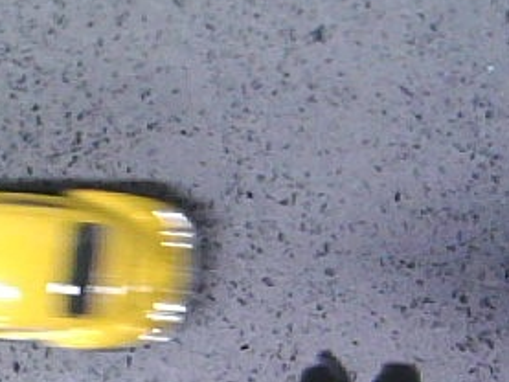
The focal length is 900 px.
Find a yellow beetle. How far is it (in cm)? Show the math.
Position in the image: (74, 269)
Endpoints: (0, 336), (8, 193)
Span in the image = √((8 - 0)² + (336 - 193)²) = 143 px
Physical span ≈ 4.1 cm
Distance = focal length · physical span / span in the image = 900 · 4.1 / 143 = 25.8 cm
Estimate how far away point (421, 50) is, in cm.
27.7
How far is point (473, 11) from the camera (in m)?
0.277
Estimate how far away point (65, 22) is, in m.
0.290
